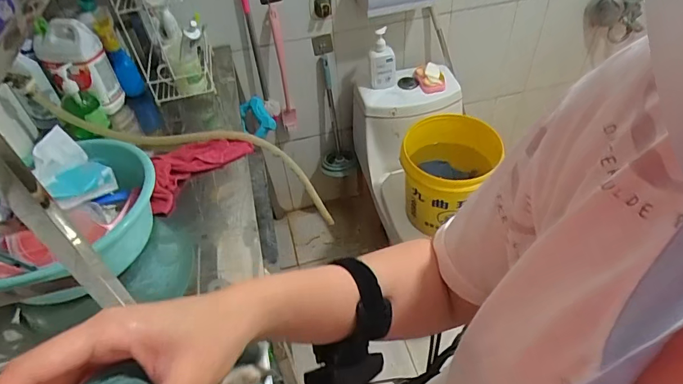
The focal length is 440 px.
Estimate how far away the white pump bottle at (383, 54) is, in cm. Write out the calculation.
Endpoints: (381, 27), (385, 88)
True span ≈ 19.7 cm
Apparent span = √((385 - 381)² + (88 - 27)²) = 61 px
Distance = focal length · true span / apparent span = 440 · 19.7 / 61 = 142.1 cm
